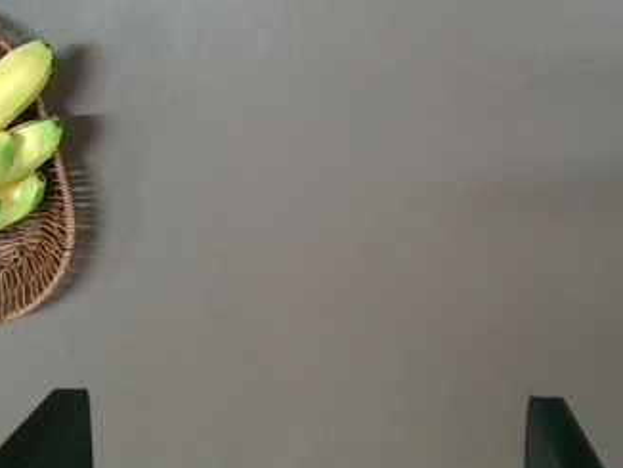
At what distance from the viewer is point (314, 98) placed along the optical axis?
2.013 feet

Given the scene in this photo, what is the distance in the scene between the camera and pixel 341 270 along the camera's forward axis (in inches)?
25.88

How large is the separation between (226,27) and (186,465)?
41.2cm

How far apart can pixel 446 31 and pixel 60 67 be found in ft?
1.068

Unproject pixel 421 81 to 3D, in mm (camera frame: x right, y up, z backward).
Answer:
(91, 127, -600)

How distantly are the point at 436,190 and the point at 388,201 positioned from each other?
4.2cm

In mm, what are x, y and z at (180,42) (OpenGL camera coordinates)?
(-108, 160, -611)

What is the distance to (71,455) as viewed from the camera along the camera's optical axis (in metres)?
0.151

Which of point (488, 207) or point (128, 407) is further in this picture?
point (128, 407)

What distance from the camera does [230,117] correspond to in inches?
24.65

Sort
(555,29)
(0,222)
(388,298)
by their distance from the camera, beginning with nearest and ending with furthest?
(555,29), (0,222), (388,298)

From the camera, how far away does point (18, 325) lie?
2.317 ft

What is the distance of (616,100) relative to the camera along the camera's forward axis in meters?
0.588

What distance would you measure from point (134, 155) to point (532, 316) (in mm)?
374

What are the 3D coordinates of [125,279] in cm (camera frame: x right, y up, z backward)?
(-16.6, -3.9, -68.1)

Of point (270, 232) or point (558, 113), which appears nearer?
point (558, 113)

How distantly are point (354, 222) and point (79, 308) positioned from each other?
10.40 inches

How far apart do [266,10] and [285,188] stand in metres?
0.151

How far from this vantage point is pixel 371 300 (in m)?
0.663

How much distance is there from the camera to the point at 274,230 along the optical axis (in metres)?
0.652

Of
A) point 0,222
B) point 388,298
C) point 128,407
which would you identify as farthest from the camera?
point 128,407

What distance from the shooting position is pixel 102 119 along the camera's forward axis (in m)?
0.638
